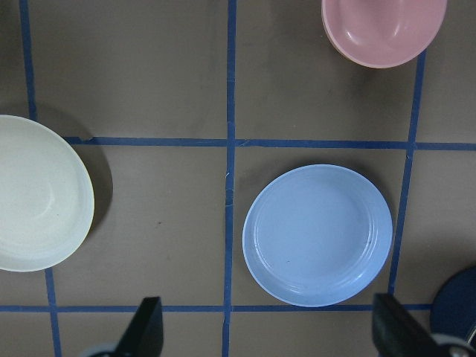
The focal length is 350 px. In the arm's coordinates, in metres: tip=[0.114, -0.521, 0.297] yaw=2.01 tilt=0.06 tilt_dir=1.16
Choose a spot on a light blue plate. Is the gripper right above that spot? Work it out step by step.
Light blue plate: at (317, 235)
Where the gripper would land: (239, 186)
Offset right in the image ≈ 0.106 m
Offset up in the image ≈ -0.072 m
Image right, in the arm's axes = (cos(yaw), sin(yaw)) = (cos(2.01), sin(2.01)) = (-0.425, 0.905)
Image up, in the arm's axes = (-sin(yaw), cos(yaw)) = (-0.905, -0.425)
Move = offset right × image right + offset up × image up = 0.106 × (-0.425, 0.905) + (-0.072) × (-0.905, -0.425) = (0.020, 0.127) m
Goal = tip + move = (0.114, -0.521) + (0.020, 0.127) = (0.134, -0.394) m
Distance to move = √(0.020² + 0.127²) = 0.129 m
Lined up (within 0.02 m)? 0.129 ≥ 0.02, so no
